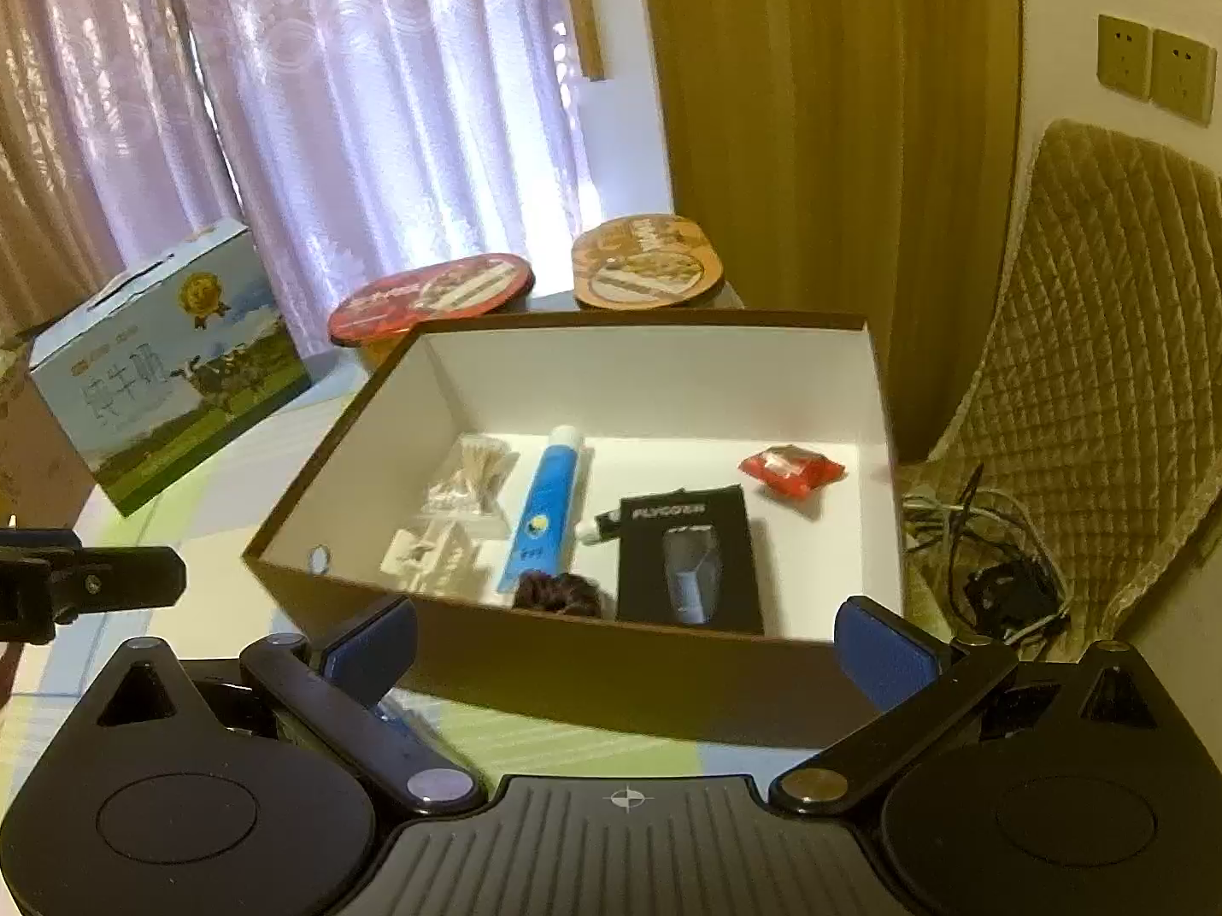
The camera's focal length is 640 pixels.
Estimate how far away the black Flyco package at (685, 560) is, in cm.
35.8
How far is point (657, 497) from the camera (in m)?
0.38
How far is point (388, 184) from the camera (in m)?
1.24
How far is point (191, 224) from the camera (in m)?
1.13
